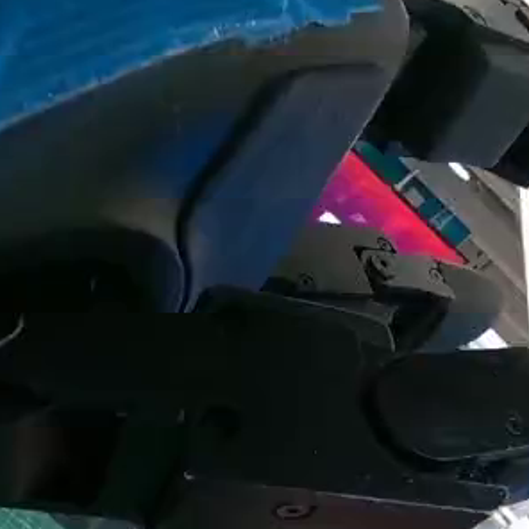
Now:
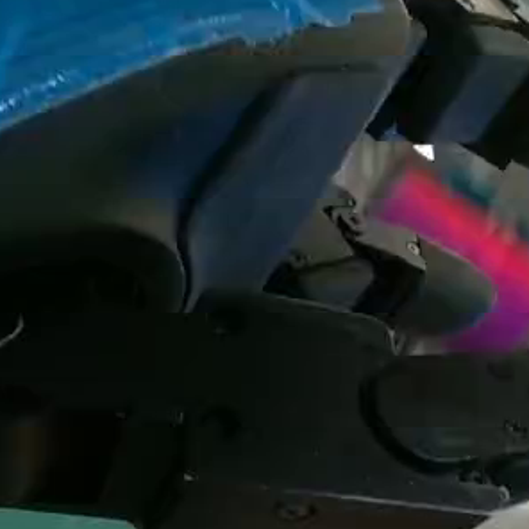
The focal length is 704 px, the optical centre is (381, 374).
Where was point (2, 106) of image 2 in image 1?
on the gripper
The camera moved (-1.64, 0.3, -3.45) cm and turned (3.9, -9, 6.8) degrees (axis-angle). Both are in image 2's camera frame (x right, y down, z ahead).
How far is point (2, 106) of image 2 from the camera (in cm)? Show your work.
Same point in image 1: it moves with the camera, so can't triangulate
Estimated depth ≈ 4.9 cm
